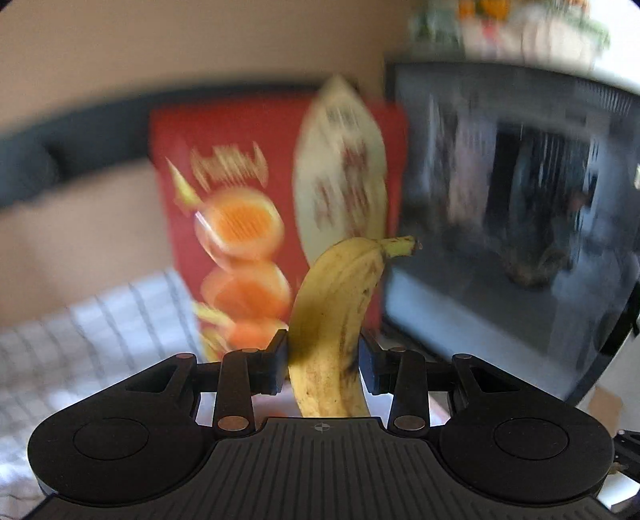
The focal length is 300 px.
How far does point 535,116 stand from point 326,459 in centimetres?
30.5

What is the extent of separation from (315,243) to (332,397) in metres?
0.208

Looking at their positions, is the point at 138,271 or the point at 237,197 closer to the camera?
the point at 237,197

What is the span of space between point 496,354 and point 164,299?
423mm

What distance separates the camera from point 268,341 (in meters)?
0.335

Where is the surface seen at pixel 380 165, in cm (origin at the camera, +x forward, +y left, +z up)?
(32.2, -6.8, 11.2)

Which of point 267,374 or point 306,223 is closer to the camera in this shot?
point 267,374

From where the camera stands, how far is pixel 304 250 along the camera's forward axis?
0.307 metres

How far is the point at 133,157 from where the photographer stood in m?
0.252

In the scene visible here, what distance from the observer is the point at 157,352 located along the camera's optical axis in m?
0.357

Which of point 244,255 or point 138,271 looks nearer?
point 244,255

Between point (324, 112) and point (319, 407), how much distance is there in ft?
0.873

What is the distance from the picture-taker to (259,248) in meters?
0.288

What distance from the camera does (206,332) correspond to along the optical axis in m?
0.327

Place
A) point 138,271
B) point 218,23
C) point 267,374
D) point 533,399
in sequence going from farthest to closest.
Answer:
point 138,271
point 218,23
point 267,374
point 533,399

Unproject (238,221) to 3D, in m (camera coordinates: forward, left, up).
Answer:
(0.271, 0.077, 0.040)

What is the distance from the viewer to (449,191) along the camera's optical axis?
0.315m

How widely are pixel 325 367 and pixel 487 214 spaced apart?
258 millimetres

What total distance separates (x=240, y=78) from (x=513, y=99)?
0.288 m

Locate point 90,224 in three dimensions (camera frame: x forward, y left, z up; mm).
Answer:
(259, 257, 44)

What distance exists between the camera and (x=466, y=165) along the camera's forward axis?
28.4 cm

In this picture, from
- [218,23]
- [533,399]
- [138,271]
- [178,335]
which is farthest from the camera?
[178,335]

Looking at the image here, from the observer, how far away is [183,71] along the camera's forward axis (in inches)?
9.57
